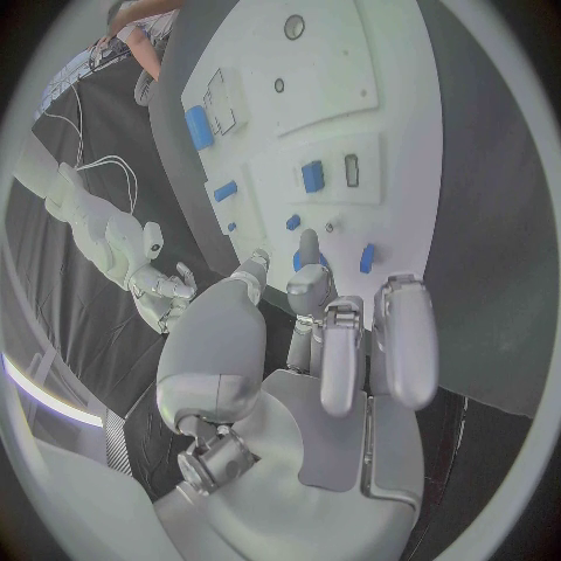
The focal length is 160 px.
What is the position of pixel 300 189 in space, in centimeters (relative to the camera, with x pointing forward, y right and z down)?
(16.7, 2.0, -8.4)

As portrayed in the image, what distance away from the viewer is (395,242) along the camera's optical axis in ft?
0.437

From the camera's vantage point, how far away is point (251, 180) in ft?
0.703

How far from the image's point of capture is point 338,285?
22.3 cm

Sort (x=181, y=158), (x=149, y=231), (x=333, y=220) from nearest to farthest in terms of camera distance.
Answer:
(x=333, y=220) < (x=149, y=231) < (x=181, y=158)

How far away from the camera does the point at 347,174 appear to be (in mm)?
124

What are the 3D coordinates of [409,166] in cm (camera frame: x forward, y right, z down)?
(8.9, 10.1, -7.4)

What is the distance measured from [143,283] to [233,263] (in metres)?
0.274

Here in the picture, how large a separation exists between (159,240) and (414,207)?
369 mm

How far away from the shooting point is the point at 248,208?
0.790ft

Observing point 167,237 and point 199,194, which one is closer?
point 199,194

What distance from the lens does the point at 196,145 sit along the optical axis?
0.656ft

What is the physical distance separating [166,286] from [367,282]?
29.8 centimetres

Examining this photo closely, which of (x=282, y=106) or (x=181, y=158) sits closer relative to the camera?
(x=282, y=106)

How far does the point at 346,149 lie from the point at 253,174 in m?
0.141

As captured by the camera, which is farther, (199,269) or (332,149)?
(199,269)

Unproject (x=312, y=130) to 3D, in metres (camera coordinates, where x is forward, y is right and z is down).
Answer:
(0.124, 0.028, -0.118)

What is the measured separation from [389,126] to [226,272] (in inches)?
22.43

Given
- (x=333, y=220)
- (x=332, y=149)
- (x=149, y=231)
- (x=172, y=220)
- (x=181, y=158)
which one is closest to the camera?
(x=332, y=149)

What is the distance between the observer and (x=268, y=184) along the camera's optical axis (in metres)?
0.199

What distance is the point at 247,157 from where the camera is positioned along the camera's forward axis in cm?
19.4

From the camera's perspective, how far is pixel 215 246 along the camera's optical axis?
492 mm

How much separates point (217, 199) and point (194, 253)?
1.150 meters
